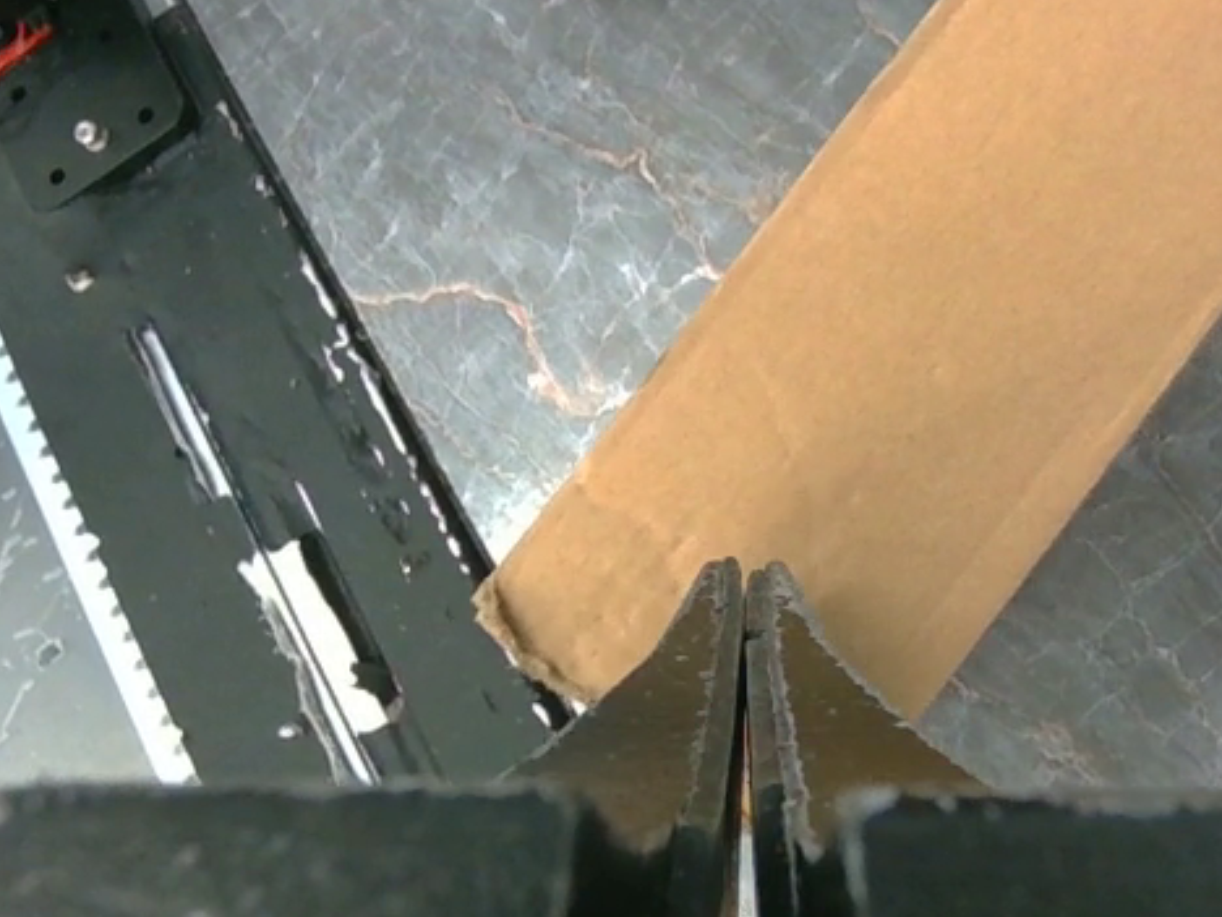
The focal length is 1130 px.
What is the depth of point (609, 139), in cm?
38.3
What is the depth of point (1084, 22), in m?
0.164
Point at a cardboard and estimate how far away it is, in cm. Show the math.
Location: (873, 427)
Opposite edges: (864, 99), (1189, 350)
Size in pixels = sqrt((1189 - 864)**2 + (350 - 99)**2) = 411 px
Real size ~ 5.9 cm
Distance from the camera = focal length * real size / size in pixels = 1130 * 5.9 / 411 = 16.2 cm
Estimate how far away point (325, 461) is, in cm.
38.1
